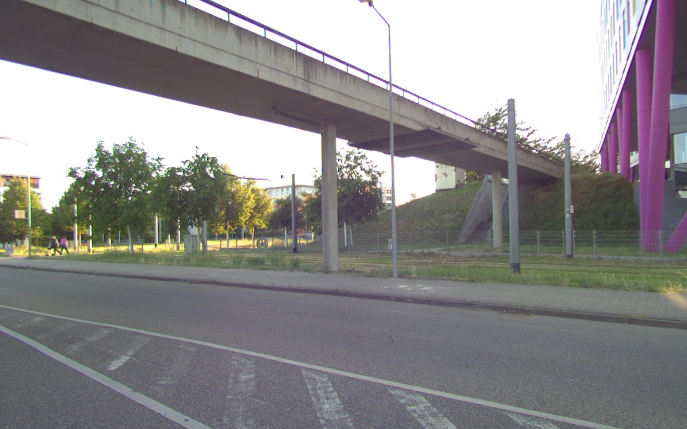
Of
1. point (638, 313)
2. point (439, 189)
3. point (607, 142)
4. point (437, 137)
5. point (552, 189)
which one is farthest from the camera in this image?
point (607, 142)

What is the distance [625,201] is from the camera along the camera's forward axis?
32457 mm

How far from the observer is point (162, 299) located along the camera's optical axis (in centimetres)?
1083

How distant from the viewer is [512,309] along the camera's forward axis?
8938mm

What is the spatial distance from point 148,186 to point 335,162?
15.2 m

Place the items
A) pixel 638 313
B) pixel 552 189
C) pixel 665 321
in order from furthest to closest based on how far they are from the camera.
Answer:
pixel 552 189 → pixel 638 313 → pixel 665 321

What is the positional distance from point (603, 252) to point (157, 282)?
913 inches

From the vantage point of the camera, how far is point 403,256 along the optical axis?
2759 cm

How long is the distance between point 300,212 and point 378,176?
9.79 m

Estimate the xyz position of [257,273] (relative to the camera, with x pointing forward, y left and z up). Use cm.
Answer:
(1718, 343, -229)

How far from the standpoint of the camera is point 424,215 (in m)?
43.3

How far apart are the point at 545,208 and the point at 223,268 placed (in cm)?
2752

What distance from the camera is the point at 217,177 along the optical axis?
23774 mm

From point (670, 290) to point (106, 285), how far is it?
16.2 m

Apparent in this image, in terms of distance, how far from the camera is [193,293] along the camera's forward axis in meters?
12.1

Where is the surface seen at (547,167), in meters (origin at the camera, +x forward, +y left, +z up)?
(36.12, -16.84, 3.72)

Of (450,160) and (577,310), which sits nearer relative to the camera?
(577,310)

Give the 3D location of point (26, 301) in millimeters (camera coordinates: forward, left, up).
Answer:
(10258, 7591, -2031)

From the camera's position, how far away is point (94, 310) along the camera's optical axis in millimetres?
8999

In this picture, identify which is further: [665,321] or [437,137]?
[437,137]

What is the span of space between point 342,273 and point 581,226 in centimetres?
2375

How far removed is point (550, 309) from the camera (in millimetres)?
8556

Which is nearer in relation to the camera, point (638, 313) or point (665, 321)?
point (665, 321)
